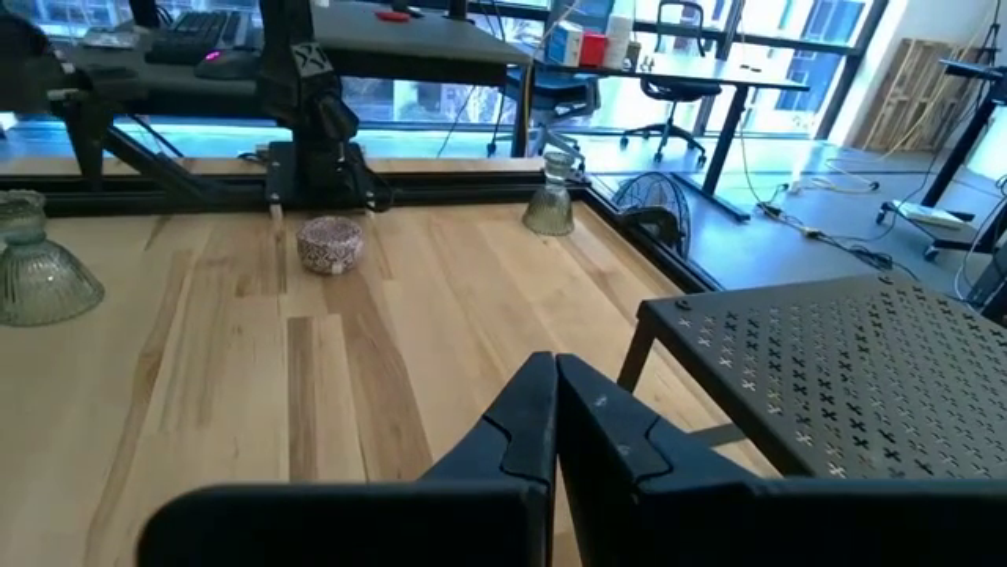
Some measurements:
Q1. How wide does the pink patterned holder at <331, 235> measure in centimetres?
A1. roughly 6.1 cm

